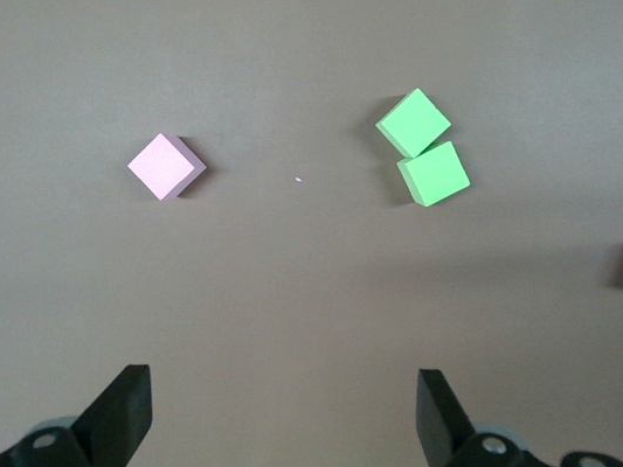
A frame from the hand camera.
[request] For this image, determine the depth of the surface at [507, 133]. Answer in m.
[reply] About 0.600 m from the camera.
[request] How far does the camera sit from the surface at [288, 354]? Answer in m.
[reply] I'd say 0.656 m.
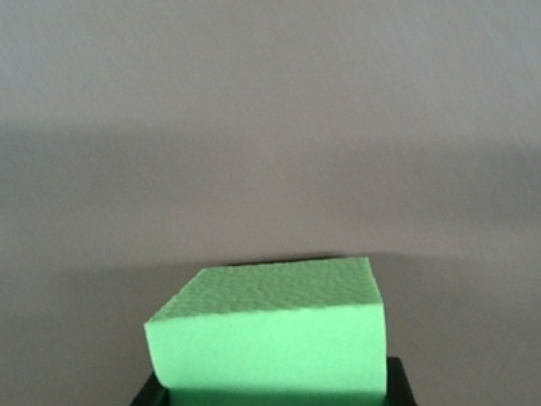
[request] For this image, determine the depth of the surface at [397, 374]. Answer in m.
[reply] About 0.140 m from the camera.
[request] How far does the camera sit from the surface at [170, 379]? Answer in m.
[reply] I'd say 0.131 m.
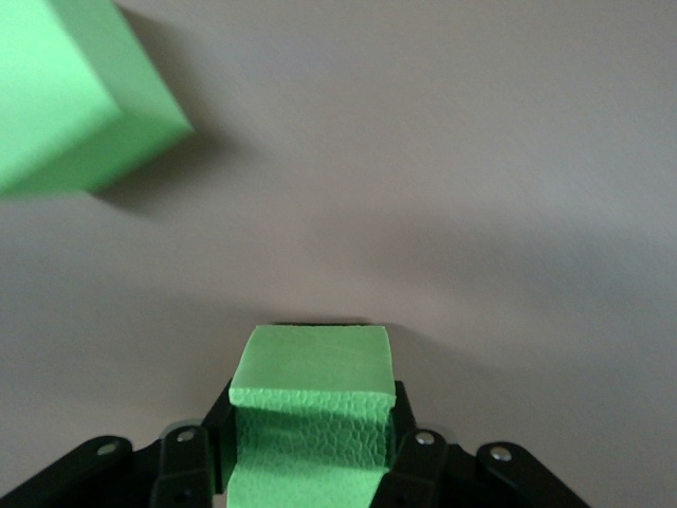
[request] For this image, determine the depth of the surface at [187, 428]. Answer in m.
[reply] About 0.118 m from the camera.
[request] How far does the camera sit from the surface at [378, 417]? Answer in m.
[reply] I'd say 0.128 m.
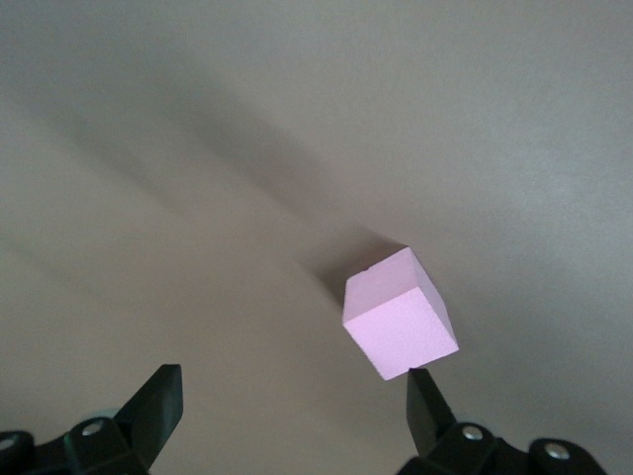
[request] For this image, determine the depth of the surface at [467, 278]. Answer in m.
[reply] About 0.309 m from the camera.
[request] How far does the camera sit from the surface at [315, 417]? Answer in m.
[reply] I'd say 0.383 m.
